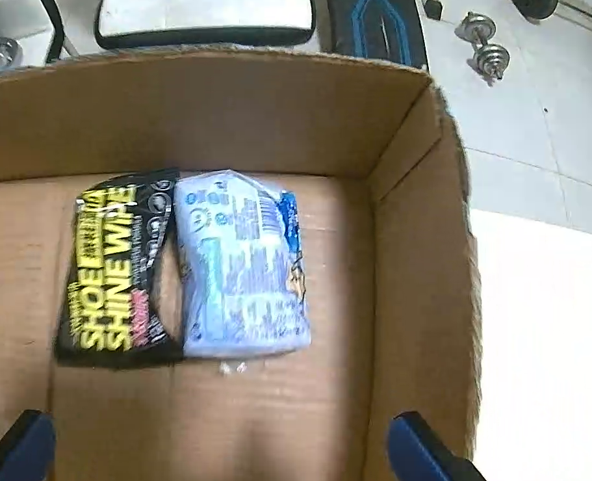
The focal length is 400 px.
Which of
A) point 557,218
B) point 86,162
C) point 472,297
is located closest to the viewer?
point 472,297

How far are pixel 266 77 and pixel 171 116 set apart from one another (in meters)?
0.058

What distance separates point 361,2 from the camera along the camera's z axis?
43.48 inches

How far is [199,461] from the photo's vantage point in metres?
0.210

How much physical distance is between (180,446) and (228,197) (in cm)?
15.0

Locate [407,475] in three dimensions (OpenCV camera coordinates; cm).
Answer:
(3.2, 5.9, 8.9)

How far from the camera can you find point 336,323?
24.2 cm

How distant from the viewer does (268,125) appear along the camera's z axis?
210 millimetres

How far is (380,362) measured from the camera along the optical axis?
22.4 centimetres

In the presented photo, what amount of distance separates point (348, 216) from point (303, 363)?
97 mm

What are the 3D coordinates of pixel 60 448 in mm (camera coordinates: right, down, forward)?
(-147, 131, 198)

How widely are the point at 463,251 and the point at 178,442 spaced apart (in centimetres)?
19.0

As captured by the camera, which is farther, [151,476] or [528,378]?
[528,378]

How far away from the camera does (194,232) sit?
0.665 feet

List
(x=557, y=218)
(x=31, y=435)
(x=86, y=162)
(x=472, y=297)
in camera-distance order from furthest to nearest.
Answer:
(x=557, y=218) → (x=86, y=162) → (x=472, y=297) → (x=31, y=435)

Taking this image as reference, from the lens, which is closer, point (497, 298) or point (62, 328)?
point (62, 328)

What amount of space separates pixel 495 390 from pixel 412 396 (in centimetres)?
12.9

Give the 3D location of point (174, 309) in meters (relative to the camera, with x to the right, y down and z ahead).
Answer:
(-0.073, 0.041, 0.232)

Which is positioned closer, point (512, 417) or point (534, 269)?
point (512, 417)

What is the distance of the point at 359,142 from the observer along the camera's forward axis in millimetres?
225

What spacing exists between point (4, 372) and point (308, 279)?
21.4 centimetres

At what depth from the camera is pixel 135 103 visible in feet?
0.598

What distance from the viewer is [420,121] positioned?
7.27 inches
